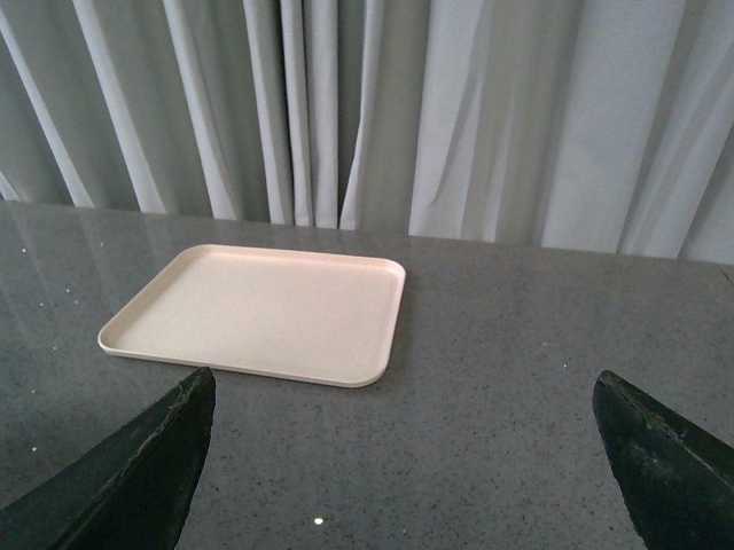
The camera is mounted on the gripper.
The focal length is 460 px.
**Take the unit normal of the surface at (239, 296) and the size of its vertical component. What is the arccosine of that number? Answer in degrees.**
0

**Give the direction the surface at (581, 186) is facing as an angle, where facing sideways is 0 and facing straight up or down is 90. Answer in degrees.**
6

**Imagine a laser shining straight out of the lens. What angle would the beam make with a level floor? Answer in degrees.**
31

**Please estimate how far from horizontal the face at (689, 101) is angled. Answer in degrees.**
87

